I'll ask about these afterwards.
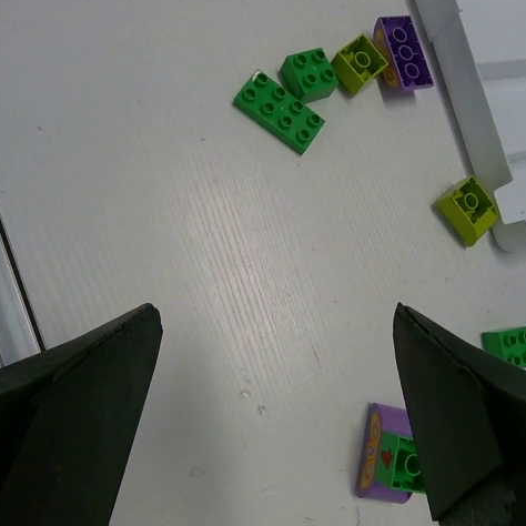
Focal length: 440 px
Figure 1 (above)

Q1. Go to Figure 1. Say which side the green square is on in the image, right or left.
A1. Right.

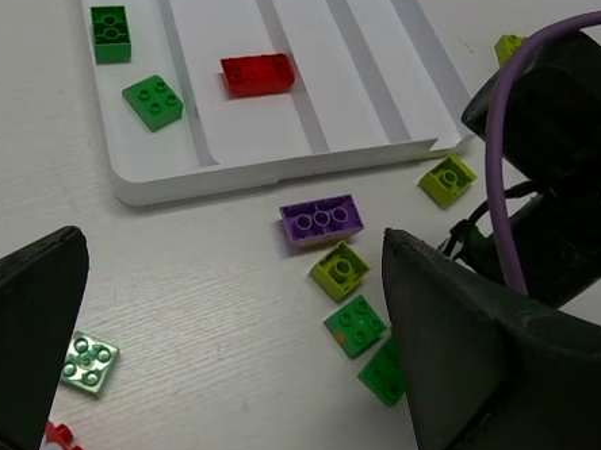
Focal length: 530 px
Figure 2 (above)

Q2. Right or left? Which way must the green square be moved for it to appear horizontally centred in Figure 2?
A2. Right.

